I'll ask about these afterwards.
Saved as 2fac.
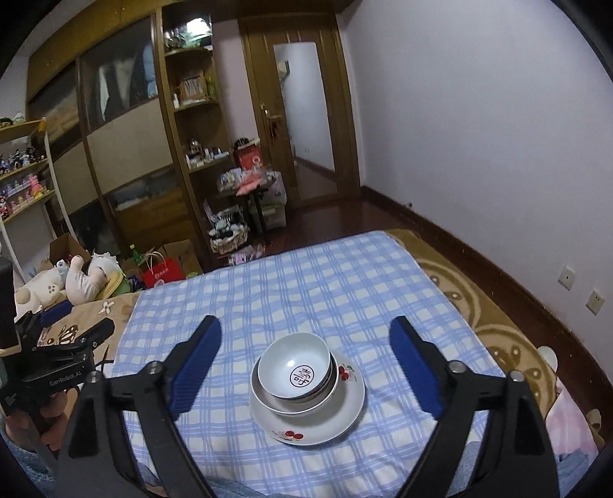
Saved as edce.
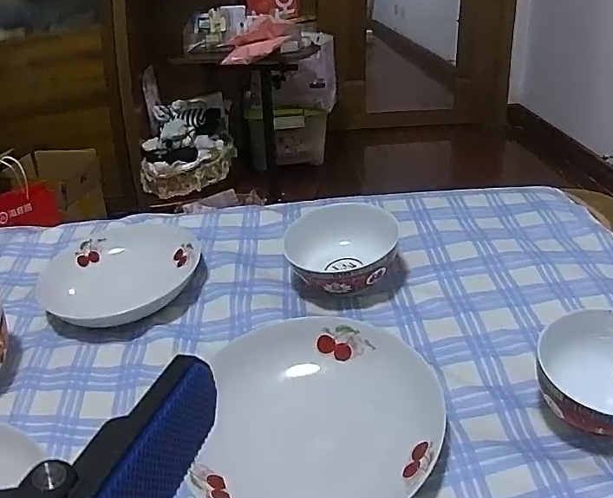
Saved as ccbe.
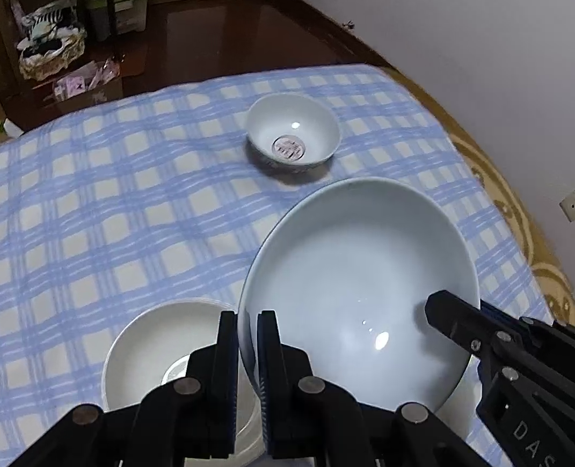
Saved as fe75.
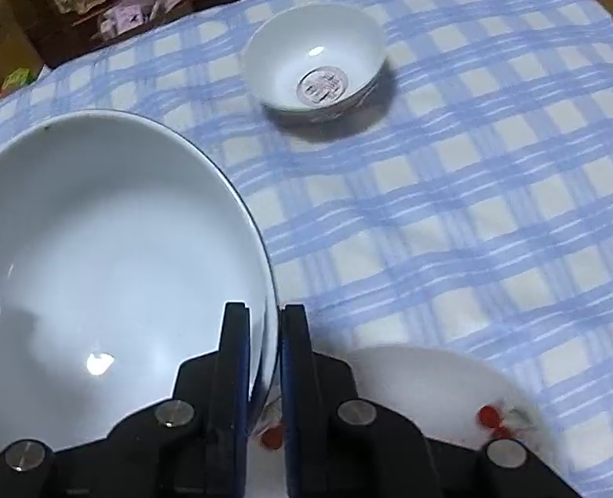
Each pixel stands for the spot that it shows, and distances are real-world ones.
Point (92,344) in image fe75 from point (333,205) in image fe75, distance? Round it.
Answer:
Roughly 20 cm.
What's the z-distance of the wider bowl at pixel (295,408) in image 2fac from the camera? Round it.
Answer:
About 29 cm from the camera.
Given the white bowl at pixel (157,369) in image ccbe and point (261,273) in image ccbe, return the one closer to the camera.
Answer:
Point (261,273) in image ccbe is nearer.
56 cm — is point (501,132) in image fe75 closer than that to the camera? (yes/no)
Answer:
yes
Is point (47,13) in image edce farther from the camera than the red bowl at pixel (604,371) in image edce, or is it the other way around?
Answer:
Point (47,13) in image edce is further away.
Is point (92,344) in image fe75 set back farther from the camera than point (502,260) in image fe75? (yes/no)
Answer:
no
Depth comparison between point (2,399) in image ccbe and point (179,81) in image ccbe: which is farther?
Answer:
Point (179,81) in image ccbe sits farther back.
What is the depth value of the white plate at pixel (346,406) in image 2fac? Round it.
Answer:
Its depth is about 31 cm.
